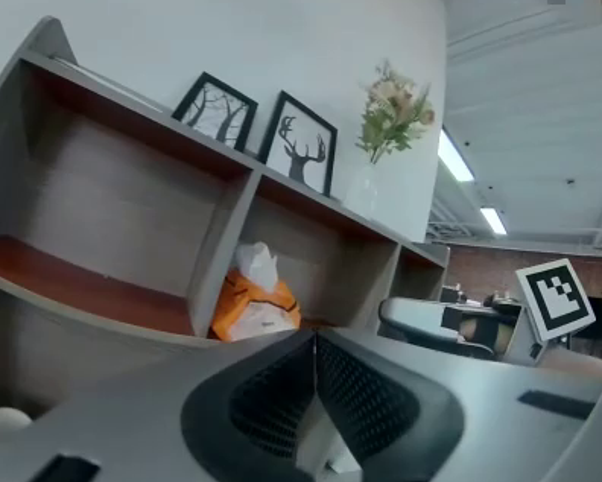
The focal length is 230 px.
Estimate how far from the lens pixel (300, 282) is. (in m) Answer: around 0.47 meters
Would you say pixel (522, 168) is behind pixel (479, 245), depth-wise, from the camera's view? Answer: no
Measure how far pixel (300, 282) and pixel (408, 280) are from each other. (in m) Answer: around 0.37 meters
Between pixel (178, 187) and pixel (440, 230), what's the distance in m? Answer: around 5.05 meters
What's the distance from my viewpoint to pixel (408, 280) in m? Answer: around 0.65 meters
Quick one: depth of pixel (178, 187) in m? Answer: around 0.33 meters
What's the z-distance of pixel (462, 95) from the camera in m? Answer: around 1.54 meters
